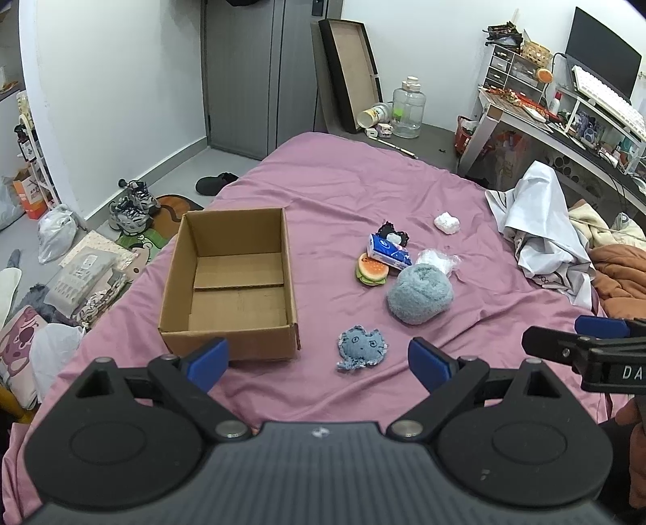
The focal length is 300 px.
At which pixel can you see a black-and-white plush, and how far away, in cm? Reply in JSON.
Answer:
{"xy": [393, 235], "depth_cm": 50.5}

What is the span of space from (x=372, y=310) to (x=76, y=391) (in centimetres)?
40.1

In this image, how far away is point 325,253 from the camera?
0.503 m

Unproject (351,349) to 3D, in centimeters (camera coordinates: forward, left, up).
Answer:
(37.8, -4.2, -10.3)

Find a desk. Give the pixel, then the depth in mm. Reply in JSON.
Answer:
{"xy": [492, 112], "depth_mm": 594}

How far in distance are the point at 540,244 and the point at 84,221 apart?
5.409 feet

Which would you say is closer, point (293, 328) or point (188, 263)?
point (293, 328)

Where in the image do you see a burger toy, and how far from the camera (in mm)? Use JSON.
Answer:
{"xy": [372, 269], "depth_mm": 454}

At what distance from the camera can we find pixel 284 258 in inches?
16.11

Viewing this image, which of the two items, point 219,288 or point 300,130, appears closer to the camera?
point 219,288

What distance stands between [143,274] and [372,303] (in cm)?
37.4

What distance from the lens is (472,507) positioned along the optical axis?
0.114ft

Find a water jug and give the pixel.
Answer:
(407, 106)

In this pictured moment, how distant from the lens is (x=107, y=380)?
7.2 cm

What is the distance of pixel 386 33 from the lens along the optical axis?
0.903m

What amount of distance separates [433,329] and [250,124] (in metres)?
1.475

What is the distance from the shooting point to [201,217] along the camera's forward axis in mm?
416

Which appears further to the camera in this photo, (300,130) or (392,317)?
(300,130)

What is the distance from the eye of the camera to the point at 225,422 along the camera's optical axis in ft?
0.200

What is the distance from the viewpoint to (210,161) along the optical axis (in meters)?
1.549

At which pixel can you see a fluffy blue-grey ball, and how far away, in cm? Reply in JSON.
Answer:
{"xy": [420, 293], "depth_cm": 38.0}

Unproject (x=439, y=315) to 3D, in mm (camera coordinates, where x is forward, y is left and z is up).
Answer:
(423, -180, -69)
